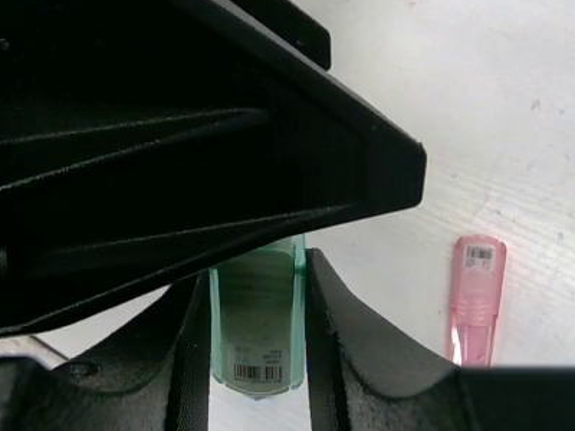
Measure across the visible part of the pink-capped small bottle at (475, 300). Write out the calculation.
Physical span ~ 2.6 cm
Opposite edges: (450, 297), (500, 304)
Apparent span = sqrt((500 - 450)**2 + (304 - 297)**2) = 50 px
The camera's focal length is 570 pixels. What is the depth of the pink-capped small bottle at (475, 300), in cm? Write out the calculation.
Distance from the camera = focal length * physical span / apparent span = 570 * 2.6 / 50 = 29.6 cm
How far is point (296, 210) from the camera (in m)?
0.100
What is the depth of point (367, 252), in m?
0.339
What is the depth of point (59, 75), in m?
0.080
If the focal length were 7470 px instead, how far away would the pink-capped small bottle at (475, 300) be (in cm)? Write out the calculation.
Distance from the camera = focal length * physical span / apparent span = 7470 * 2.6 / 50 = 388.4 cm
